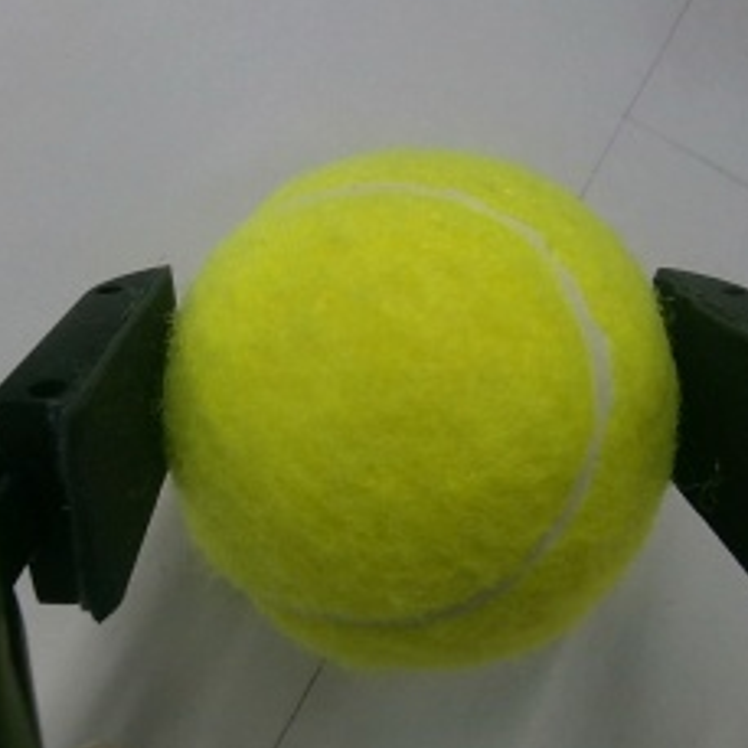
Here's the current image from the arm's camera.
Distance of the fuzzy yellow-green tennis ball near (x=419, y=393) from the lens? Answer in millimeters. The fuzzy yellow-green tennis ball near (x=419, y=393) sits about 78 millimeters away.
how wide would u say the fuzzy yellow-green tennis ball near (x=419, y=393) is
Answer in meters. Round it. Somewhere near 0.07 meters.
